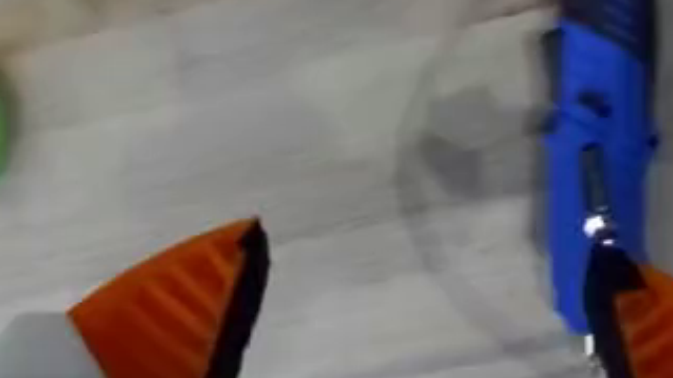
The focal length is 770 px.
- Report the depth value at the spot at <55, 70>.
A) 92cm
B) 11cm
C) 45cm
D) 22cm
- C
- Compute the norm of the vector from the spot at <427, 208> to the spot at <55, 70>.
A) 12cm
B) 22cm
- B
- Does the spot at <7, 238> appear closer to the camera than the spot at <556, 204> in this picture?
A) No
B) Yes
- A
- What's the z-distance of the spot at <539, 282> from the camera?
A) 15cm
B) 40cm
C) 24cm
D) 9cm
- B
- Which of the spot at <5, 150> and the spot at <564, 236> is at the greater distance from the camera?
A) the spot at <564, 236>
B) the spot at <5, 150>
- B
